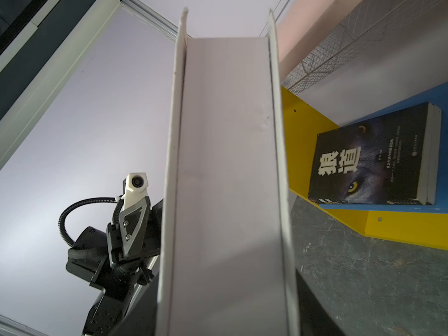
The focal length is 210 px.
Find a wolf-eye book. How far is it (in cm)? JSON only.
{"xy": [375, 161], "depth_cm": 34.0}
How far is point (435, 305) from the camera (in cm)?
32.0
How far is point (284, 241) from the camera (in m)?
0.072
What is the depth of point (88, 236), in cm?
36.1
